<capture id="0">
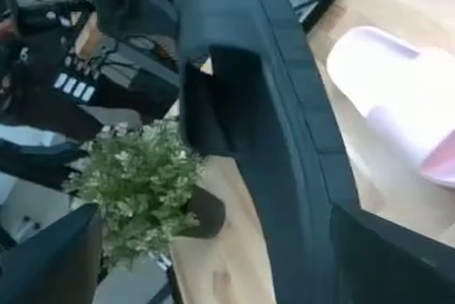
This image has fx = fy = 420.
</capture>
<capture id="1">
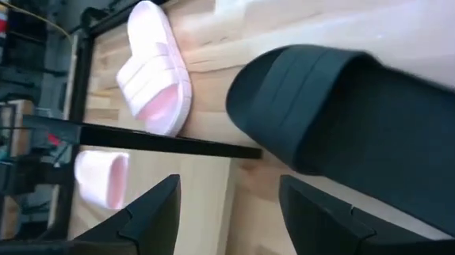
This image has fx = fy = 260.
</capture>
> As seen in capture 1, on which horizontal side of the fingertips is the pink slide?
left
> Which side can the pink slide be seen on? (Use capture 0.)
right
